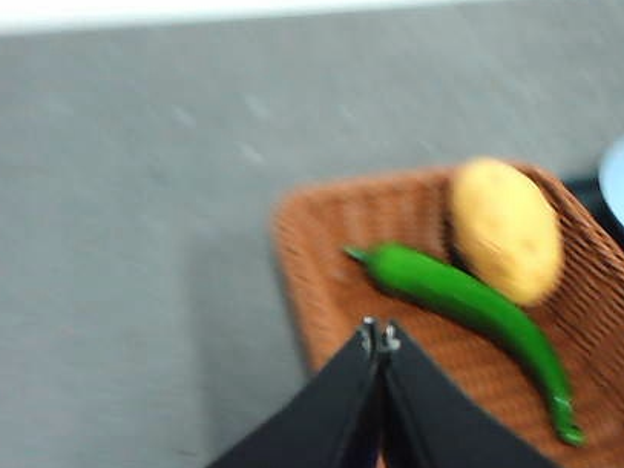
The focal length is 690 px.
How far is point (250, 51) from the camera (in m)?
0.725
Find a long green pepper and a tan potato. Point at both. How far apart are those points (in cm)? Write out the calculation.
Long green pepper: pixel (410, 275), depth ≈ 42.7 cm
Tan potato: pixel (506, 224), depth ≈ 41.6 cm
Offset across the image ≈ 6.5 cm
Depth offset = 42.7 − 41.6 = 1.1 cm
Distance = √(offset across the image² + depth offset²) = √(6.5² + 1.1²) = 6.6 cm
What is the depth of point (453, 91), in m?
0.687
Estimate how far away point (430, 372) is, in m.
0.107
